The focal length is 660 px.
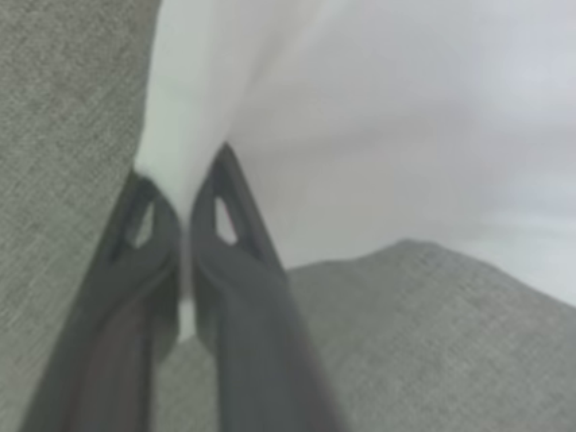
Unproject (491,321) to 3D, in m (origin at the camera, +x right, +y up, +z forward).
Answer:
(0.042, -0.022, 0.148)

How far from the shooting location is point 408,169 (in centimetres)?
13.1

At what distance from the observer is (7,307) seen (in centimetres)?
14.3

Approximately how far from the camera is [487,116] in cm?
12.7

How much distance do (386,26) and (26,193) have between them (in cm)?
8.0

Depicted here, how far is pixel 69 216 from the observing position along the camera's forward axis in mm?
136

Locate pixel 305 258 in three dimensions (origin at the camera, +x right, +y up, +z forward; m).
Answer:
(0.003, -0.008, 0.139)

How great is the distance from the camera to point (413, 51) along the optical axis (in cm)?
12.2

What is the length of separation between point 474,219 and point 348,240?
0.025m

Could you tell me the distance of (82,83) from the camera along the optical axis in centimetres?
12.7

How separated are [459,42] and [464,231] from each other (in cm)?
3.9

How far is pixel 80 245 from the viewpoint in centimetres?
13.8

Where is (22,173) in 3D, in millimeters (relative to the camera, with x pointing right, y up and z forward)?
(-55, 8, 133)

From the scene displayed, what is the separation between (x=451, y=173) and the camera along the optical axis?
132mm

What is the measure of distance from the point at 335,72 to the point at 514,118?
0.115ft

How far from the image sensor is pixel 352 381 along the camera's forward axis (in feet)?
0.495
